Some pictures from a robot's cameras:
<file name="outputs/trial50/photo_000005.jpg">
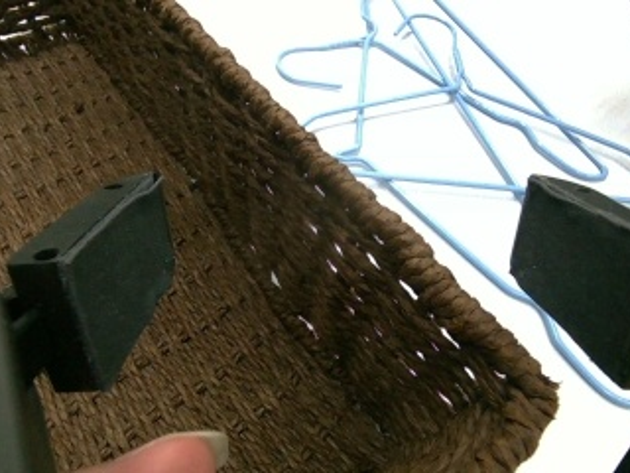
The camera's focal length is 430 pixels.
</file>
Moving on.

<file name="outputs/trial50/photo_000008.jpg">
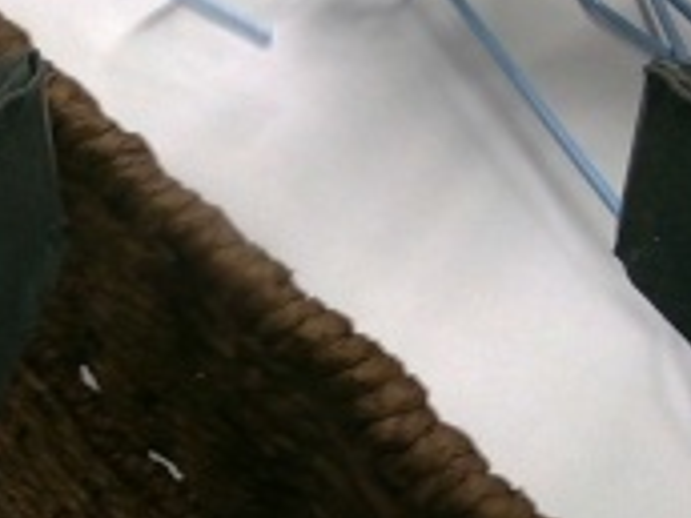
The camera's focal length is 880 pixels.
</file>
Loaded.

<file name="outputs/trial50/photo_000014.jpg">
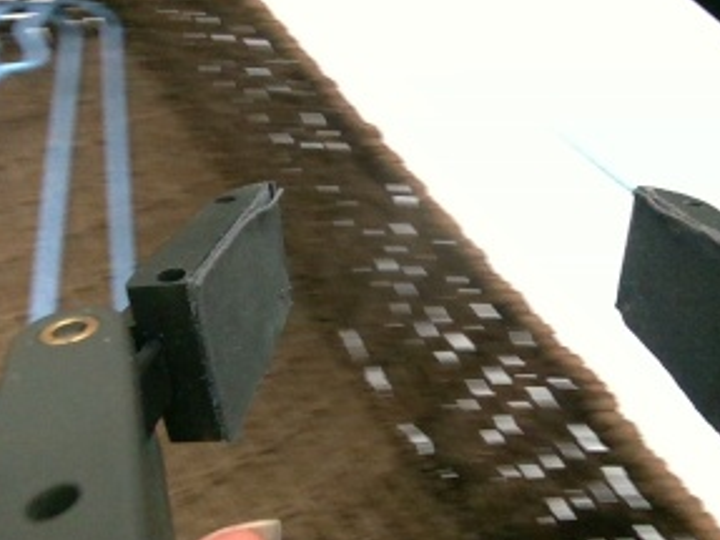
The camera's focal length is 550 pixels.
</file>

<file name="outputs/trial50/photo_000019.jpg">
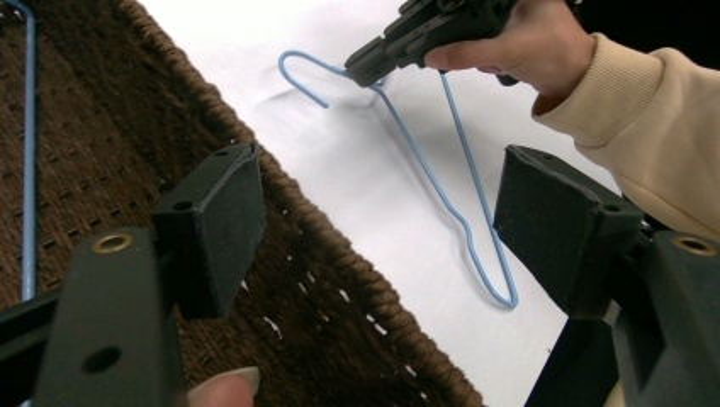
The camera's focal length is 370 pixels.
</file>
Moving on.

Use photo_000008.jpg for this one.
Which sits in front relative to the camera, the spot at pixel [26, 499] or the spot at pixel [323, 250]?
The spot at pixel [26, 499], it seems.
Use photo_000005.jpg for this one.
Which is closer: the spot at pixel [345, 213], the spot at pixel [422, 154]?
Pretty sure it's the spot at pixel [345, 213].
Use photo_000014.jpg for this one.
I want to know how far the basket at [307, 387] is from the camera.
23.9 cm, roughly.
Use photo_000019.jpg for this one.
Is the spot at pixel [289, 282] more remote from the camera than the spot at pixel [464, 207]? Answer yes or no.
no
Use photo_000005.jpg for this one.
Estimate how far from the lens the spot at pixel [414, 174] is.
Its depth is about 29.6 cm.
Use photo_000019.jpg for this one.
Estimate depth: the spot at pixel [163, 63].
14.7 cm or so.
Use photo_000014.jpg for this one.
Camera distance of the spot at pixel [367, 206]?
About 18.0 cm from the camera.
